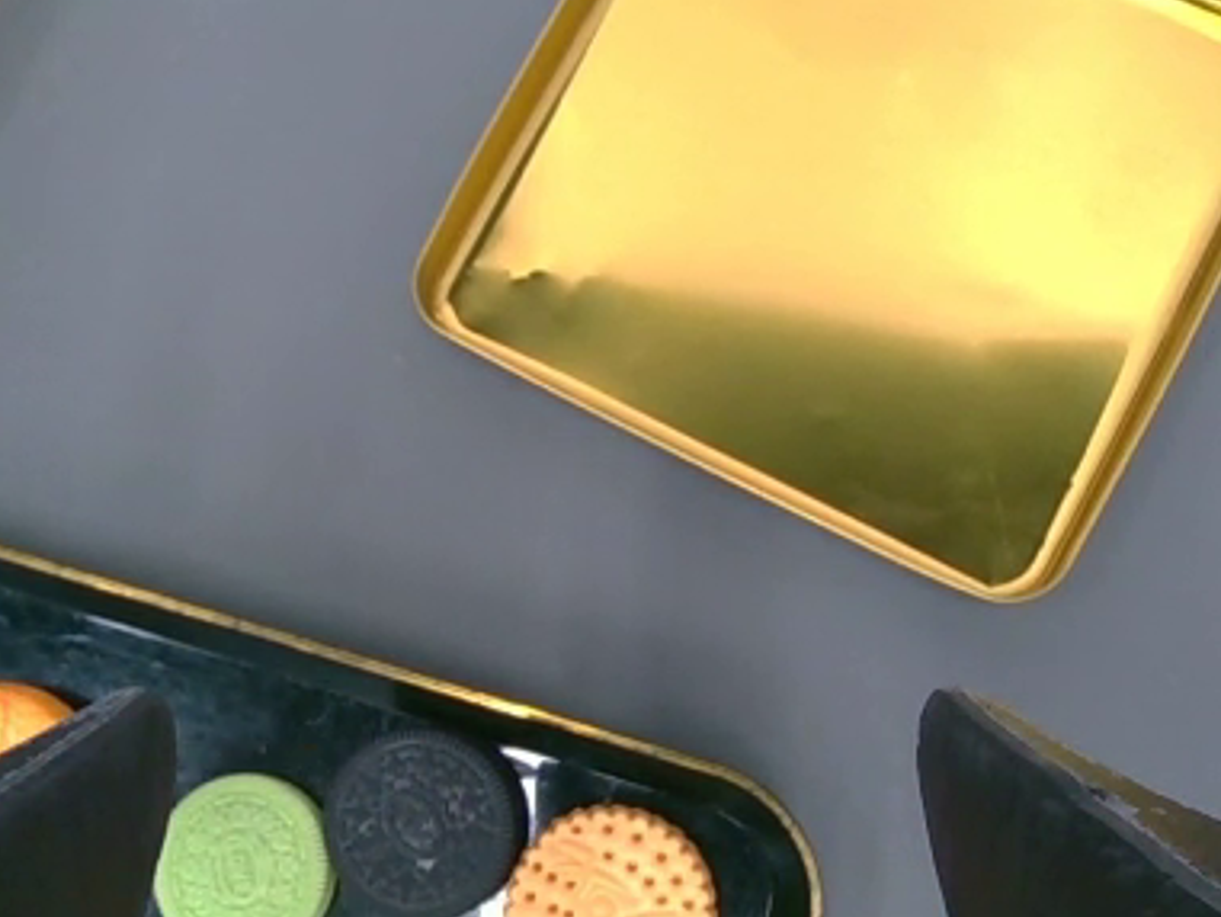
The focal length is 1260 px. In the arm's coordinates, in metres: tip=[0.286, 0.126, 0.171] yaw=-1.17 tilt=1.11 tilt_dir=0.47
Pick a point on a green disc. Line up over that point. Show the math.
Green disc: pixel (241, 883)
Spot straight below the gripper: (637, 779)
Gap right in the image ≈ -0.094 m
Gap up in the image ≈ -0.024 m
Image right, in the arm's axes = (cos(yaw), sin(yaw)) = (cos(-1.17), sin(-1.17)) = (0.390, -0.921)
Image up, in the arm's axes = (-sin(yaw), cos(yaw)) = (0.921, 0.390)
Move = gap right · image right + gap up · image up = -0.094 · (0.390, -0.921) + (-0.024) · (0.921, 0.390) = (-0.059, 0.077) m
New position = tip + move = (0.286, 0.126) + (-0.059, 0.077) = (0.227, 0.203) m
Length of the move = √((-0.059)² + 0.077²) = 0.097 m
Lined up already (within 0.02 m)? 0.097 ≥ 0.02, so no
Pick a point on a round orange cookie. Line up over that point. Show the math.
Round orange cookie: pixel (613, 892)
Spot straight below the gripper: (637, 779)
Gap right in the image ≈ -0.005 m
Gap up in the image ≈ -0.025 m
Image right, in the arm's axes = (cos(yaw), sin(yaw)) = (cos(-1.17), sin(-1.17)) = (0.390, -0.921)
Image up, in the arm's axes = (-sin(yaw), cos(yaw)) = (0.921, 0.390)
Move = gap right · image right + gap up · image up = -0.005 · (0.390, -0.921) + (-0.025) · (0.921, 0.390) = (-0.025, -0.005) m
New position = tip + move = (0.286, 0.126) + (-0.025, -0.005) = (0.261, 0.121) m
Length of the move = √((-0.025)² + (-0.005)²) = 0.025 m
Lined up already (within 0.02 m)? 0.025 ≥ 0.02, so no
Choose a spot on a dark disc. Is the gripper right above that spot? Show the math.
Dark disc: pixel (427, 825)
Spot straight below the gripper: (637, 779)
Gap right in the image ≈ -0.048 m
Gap up in the image ≈ -0.010 m
Image right, in the arm's axes = (cos(yaw), sin(yaw)) = (cos(-1.17), sin(-1.17)) = (0.390, -0.921)
Image up, in the arm's axes = (-sin(yaw), cos(yaw)) = (0.921, 0.390)
Move = gap right · image right + gap up · image up = -0.048 · (0.390, -0.921) + (-0.010) · (0.921, 0.390) = (-0.028, 0.040) m
New position = tip + move = (0.286, 0.126) + (-0.028, 0.040) = (0.258, 0.166) m
Length of the move = √((-0.028)² + 0.040²) = 0.049 m
Lined up (within 0.02 m)? 0.049 ≥ 0.02, so no
